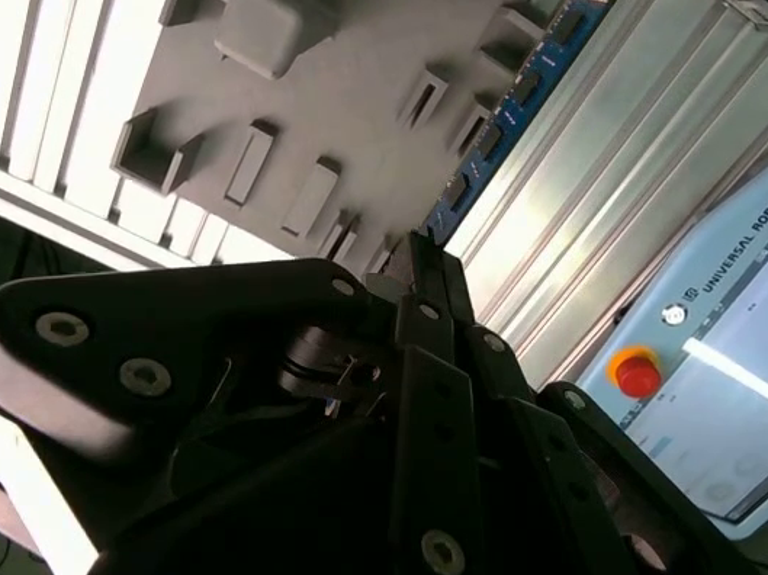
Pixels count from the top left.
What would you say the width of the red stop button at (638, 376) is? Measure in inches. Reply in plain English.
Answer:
1.1 in
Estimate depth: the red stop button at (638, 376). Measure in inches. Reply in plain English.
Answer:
Approximately 15.8 in.
